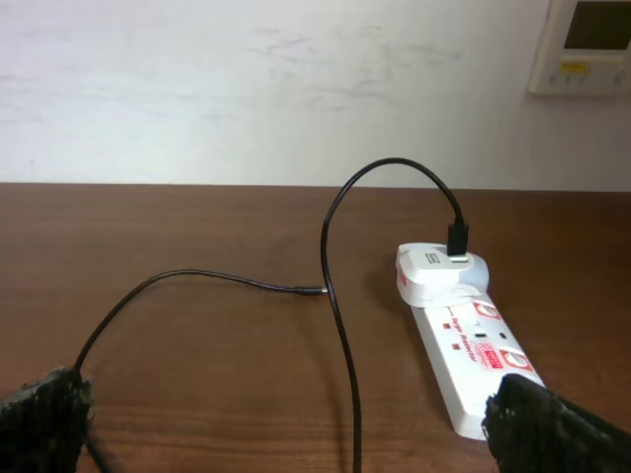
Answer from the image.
Which object has the greater depth, the point at (x=209, y=160) or the point at (x=576, y=277)?
It would be the point at (x=209, y=160).
Is the point at (x=117, y=418) out past 60 cm from the camera? Write 1 for yes and 0 for no.
0
What distance is there between the point at (x=452, y=317) and the point at (x=611, y=206) (cm)?
They're about 42.8 cm apart.
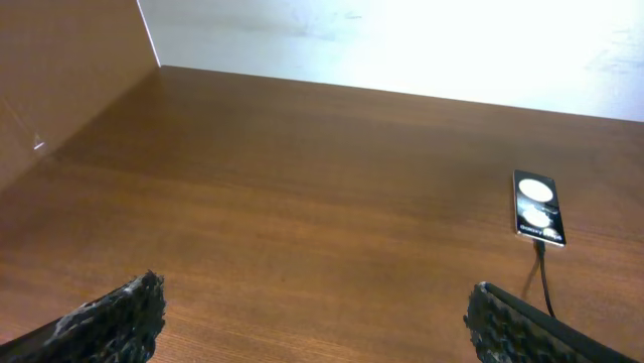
Which object has the greater depth, the point at (x=73, y=131) or the point at (x=25, y=243)?
It would be the point at (x=73, y=131).
Is the point at (x=282, y=297) out past 20 cm from the camera? Write 1 for yes and 0 for no.
1
What distance is there between the point at (x=25, y=243) and the point at (x=527, y=134) (cm)?
They're about 94.0 cm apart.
